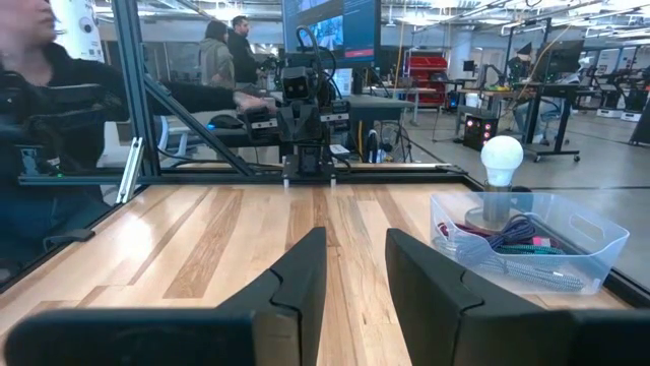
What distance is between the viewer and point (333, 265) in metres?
0.436

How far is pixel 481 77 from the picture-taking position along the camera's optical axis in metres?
4.323

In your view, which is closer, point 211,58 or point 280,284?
point 280,284

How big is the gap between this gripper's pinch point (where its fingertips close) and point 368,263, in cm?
34.7

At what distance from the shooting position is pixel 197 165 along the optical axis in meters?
0.826

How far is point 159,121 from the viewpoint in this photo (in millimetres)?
735

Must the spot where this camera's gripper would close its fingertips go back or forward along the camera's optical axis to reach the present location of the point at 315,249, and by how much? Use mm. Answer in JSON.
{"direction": "back", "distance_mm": 23}

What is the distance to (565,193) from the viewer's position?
278.1 centimetres

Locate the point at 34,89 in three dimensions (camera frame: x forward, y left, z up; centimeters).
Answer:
(66.8, 59.3, 19.4)

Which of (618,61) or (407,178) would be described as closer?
(407,178)

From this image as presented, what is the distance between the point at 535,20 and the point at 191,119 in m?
5.182

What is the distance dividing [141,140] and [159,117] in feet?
0.259

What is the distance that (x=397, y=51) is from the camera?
436.1cm

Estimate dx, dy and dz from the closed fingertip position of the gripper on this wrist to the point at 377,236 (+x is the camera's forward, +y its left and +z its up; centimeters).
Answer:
(40.4, -7.1, -6.1)

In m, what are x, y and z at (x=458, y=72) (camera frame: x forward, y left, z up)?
(4.658, -1.897, 1.593)

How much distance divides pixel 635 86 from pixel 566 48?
2.006 m

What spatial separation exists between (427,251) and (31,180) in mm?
873

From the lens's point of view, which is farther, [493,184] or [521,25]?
[521,25]

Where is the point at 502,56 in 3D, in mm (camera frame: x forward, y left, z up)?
(4549, -2465, 1786)

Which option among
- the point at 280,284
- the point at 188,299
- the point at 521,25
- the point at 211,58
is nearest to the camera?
the point at 280,284

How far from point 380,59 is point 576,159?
395.6 centimetres

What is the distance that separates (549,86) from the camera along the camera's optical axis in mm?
3504

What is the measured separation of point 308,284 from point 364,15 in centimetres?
101.7

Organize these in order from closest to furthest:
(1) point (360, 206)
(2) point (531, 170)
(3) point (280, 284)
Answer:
1. (3) point (280, 284)
2. (1) point (360, 206)
3. (2) point (531, 170)

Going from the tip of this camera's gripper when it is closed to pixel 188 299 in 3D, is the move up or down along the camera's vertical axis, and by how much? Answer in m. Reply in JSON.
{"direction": "down", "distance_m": 0.109}

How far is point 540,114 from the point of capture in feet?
12.712

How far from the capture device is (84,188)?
703mm
